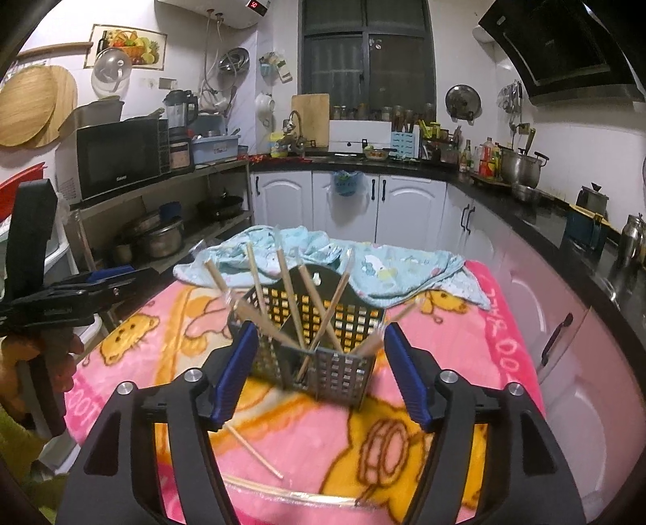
(1) So how far away from us is the spot at pixel (474, 118) in this picture? Round it.
Solution: Roughly 140 cm
(2) Where along the depth axis is the spot at pixel (189, 418), counting from the camera? Round it.
Solution: Roughly 6 cm
(3) what is distance of the spot at pixel (263, 64) to the camera
Round it.
Solution: Roughly 144 cm
(4) In terms of depth, which comes first from the camera: the spot at pixel (245, 339) or the spot at pixel (528, 292)?
Solution: The spot at pixel (245, 339)
(5) the depth at the spot at pixel (384, 458)? Round it.
Solution: Roughly 21 cm
(6) What's the camera depth reading for the spot at pixel (154, 390)? Round it.
Solution: Roughly 7 cm
